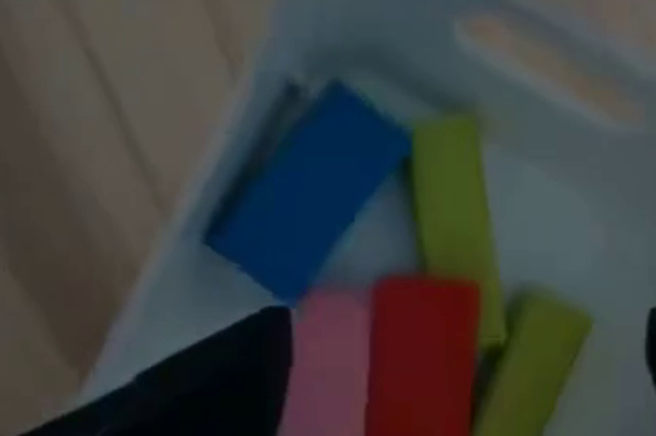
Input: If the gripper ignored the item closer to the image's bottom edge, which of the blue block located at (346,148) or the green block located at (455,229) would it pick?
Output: the blue block
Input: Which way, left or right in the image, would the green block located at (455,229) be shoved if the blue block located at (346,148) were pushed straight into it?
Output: right
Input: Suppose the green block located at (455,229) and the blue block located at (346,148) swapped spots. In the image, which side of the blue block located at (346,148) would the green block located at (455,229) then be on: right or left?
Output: left
